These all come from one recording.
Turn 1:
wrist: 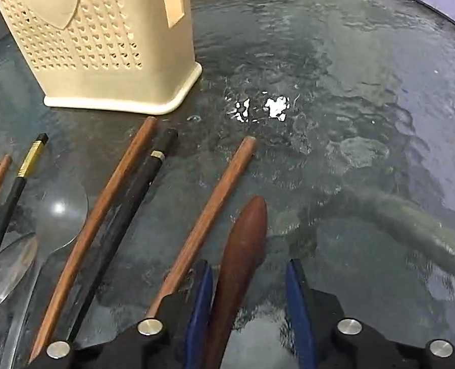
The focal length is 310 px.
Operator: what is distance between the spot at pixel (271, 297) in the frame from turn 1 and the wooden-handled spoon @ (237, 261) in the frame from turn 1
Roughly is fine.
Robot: around 2 centimeters
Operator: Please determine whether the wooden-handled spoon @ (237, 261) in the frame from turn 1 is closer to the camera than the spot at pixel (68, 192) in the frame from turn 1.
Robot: yes
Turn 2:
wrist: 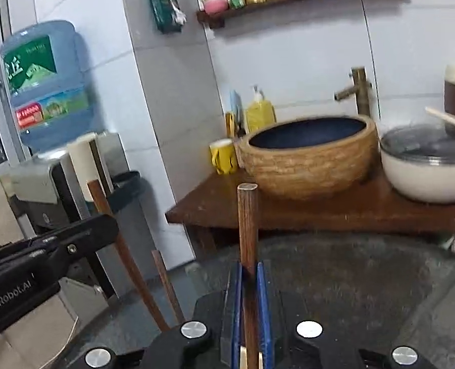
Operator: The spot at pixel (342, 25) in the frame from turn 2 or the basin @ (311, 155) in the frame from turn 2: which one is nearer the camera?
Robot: the basin @ (311, 155) in the frame from turn 2
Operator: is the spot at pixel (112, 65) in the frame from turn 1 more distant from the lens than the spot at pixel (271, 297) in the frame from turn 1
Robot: yes
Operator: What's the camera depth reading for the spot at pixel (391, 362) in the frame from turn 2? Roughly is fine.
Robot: around 6 centimeters
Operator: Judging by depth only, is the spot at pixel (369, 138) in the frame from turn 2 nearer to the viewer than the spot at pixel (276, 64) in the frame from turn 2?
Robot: yes
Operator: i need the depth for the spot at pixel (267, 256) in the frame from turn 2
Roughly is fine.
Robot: around 59 centimeters
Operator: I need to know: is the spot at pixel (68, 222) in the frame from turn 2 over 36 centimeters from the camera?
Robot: yes
